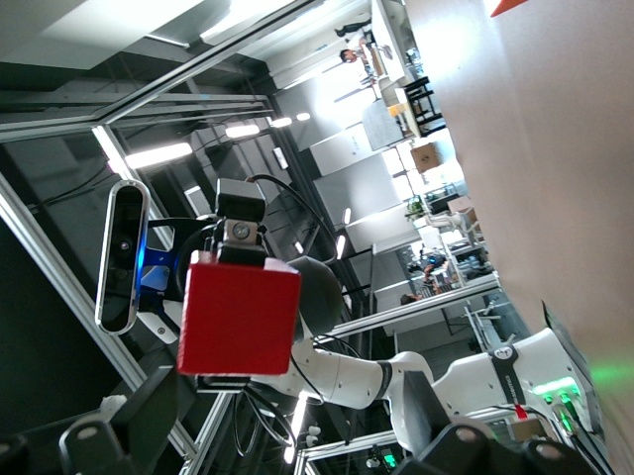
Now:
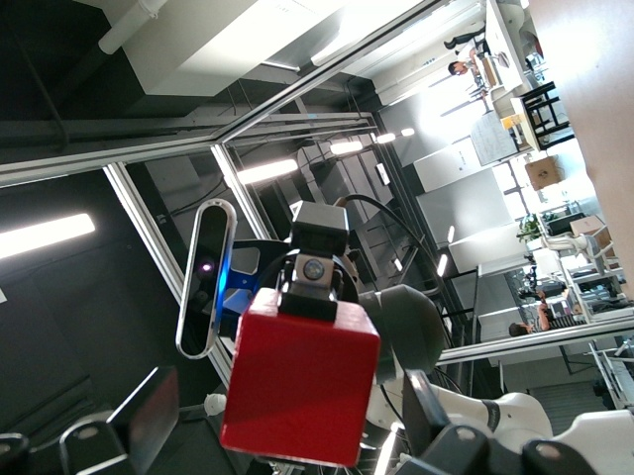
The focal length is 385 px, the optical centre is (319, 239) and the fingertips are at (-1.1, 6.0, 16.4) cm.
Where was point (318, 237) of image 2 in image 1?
[241, 206]
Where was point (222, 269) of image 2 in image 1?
[140, 246]
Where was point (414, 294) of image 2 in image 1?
[315, 263]
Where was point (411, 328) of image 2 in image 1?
[315, 291]
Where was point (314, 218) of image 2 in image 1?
[235, 190]
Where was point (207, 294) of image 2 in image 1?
[126, 271]
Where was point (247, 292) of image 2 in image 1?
[163, 268]
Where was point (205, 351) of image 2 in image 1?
[123, 327]
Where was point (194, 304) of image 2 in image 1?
[113, 282]
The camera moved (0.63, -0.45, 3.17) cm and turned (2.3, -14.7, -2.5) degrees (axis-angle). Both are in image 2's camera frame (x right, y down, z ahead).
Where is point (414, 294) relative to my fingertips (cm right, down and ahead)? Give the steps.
In image 1: (315, 263)
Lens distortion: small, but the parallax is too slight for a reliable depth
Depth by eye ≈ 28.7 cm
Right of the camera = (x − centre x) × depth / focal length = (414 − 319) × 28.7 / 385 = 7.1 cm
Down from the camera = (y − centre y) × depth / focal length = (294 − 239) × 28.7 / 385 = 4.1 cm
From the fingertips = (right, down, depth) − fingertips = (7.1, 4.1, 28.7) − (-1.1, 6.0, 16.4) = (8.2, -1.9, 12.3) cm
Between the fingers? no
